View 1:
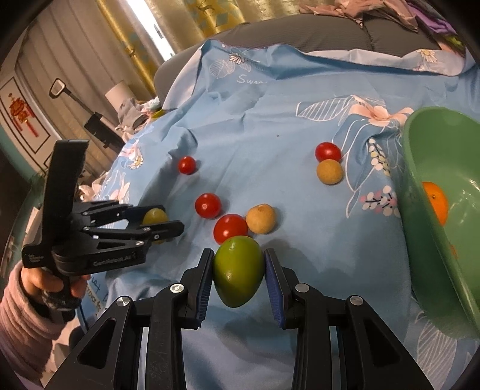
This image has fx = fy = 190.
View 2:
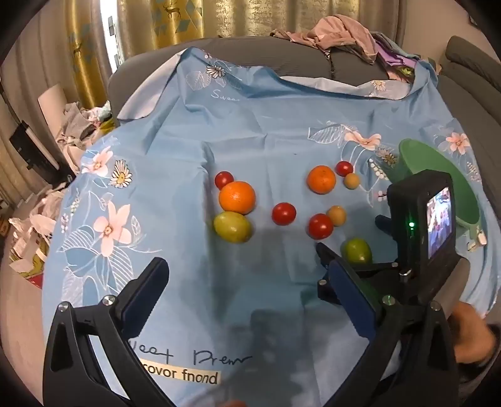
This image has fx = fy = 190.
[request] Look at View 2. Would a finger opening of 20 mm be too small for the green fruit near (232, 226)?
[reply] Yes
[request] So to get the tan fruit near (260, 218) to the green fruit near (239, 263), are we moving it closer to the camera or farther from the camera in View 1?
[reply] Closer
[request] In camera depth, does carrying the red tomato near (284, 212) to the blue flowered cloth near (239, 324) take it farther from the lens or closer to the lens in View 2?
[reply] Closer
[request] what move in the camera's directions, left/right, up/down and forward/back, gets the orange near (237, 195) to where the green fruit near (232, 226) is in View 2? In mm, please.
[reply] Left by 4 mm, down by 34 mm, back by 20 mm
